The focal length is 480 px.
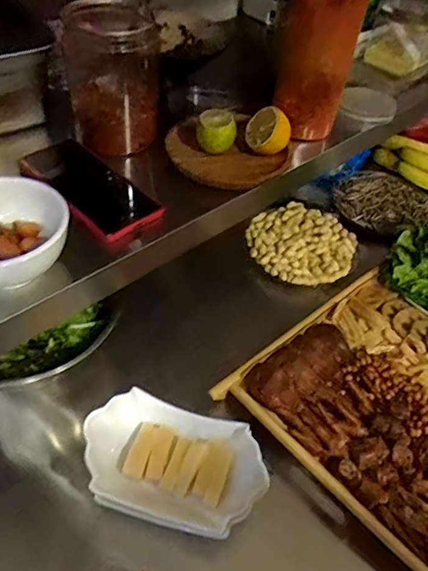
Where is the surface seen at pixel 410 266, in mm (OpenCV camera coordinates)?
(279, -25, 698)

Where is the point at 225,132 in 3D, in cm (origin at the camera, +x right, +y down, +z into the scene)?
(1.2, -16.3, 53.7)

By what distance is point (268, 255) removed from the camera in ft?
2.50

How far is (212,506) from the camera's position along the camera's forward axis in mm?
475

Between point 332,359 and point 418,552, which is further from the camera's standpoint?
point 332,359

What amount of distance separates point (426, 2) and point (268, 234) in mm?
393

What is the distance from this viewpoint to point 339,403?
586mm

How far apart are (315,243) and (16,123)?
17.70 inches

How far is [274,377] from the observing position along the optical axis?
600mm

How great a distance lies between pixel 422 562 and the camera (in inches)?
18.58

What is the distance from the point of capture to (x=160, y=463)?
1.643ft

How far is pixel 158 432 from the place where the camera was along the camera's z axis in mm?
522

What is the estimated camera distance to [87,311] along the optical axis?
0.61m

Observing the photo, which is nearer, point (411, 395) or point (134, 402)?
point (134, 402)

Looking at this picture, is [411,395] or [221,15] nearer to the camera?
[411,395]

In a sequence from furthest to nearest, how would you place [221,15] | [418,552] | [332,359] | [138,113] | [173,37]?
1. [221,15]
2. [173,37]
3. [332,359]
4. [138,113]
5. [418,552]

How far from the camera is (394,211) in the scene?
845mm

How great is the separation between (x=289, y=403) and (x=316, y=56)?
1.330 feet

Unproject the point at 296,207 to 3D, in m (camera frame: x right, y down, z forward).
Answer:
(0.137, -0.128, 0.828)

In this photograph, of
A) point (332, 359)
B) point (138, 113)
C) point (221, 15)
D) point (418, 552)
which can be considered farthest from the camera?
point (221, 15)

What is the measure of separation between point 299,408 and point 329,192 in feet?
1.46

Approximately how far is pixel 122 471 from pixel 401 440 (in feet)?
1.05
